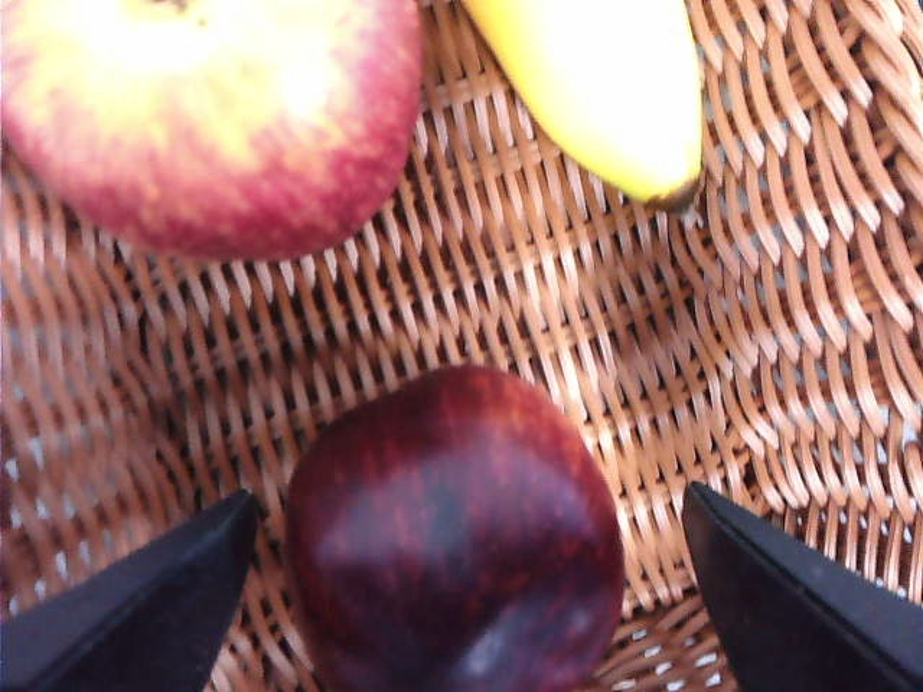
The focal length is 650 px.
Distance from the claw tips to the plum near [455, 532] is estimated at 2.6 centimetres.
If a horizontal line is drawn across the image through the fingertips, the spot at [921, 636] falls below it.
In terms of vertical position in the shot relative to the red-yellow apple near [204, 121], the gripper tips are further down.
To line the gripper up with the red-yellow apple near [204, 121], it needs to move 3.9 centimetres left.
